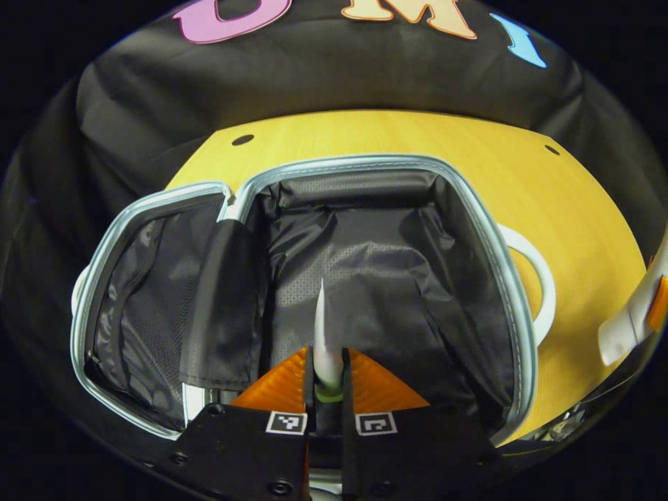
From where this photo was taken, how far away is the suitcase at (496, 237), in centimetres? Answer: 15.2
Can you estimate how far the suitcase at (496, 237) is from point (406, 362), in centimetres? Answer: 13.4
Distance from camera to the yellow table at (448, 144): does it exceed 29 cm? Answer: Yes
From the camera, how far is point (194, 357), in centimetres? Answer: 11.2
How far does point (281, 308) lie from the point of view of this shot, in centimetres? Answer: 19.9
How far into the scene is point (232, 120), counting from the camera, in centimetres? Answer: 48.8
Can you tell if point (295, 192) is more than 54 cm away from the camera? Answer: No
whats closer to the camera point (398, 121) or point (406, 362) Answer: point (406, 362)
